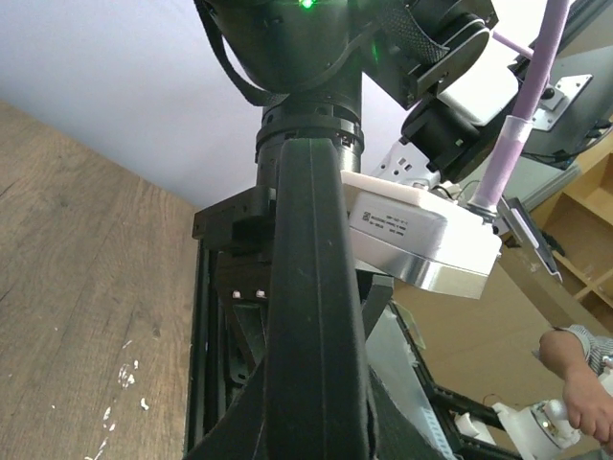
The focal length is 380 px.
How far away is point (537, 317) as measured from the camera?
299.3 cm

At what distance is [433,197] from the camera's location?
0.402 ft

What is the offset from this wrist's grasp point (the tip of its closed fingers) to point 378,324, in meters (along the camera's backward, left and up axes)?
(-0.805, -0.163, -0.184)

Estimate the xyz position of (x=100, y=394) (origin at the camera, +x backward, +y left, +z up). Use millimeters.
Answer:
(-344, 195, -149)

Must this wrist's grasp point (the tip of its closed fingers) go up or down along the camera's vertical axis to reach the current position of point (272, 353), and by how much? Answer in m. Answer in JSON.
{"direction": "up", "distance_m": 0.017}

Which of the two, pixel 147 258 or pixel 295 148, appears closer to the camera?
pixel 295 148

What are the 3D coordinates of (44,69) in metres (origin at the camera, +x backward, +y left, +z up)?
(-0.578, 0.414, 0.255)

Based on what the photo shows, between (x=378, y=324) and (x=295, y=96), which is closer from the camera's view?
(x=295, y=96)

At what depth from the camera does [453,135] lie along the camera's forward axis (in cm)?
42.3

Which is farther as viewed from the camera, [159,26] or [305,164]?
[159,26]

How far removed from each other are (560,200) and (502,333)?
1.637 meters

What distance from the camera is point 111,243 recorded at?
489mm

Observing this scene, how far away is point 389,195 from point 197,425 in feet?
1.202

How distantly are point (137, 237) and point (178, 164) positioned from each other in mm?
222

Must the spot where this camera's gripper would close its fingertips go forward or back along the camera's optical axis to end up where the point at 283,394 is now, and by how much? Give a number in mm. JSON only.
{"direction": "back", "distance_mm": 43}

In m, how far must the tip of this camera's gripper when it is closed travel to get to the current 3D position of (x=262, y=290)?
0.088

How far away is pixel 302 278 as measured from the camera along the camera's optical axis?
0.204ft

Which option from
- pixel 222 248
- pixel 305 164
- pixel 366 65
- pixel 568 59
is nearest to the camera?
pixel 305 164

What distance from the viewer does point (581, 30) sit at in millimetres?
696

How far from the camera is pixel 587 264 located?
10.941 feet

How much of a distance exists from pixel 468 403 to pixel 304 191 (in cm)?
95.4

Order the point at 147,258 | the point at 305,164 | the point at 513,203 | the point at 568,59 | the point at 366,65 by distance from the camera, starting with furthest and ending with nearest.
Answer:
the point at 568,59
the point at 513,203
the point at 147,258
the point at 366,65
the point at 305,164

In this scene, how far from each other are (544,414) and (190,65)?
1078 mm

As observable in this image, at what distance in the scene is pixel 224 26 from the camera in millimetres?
149

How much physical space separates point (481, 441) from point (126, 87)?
0.981 m

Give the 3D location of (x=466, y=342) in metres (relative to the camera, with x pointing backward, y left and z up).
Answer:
(-3.127, -1.312, -0.915)

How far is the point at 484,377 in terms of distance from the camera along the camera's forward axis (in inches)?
114.17
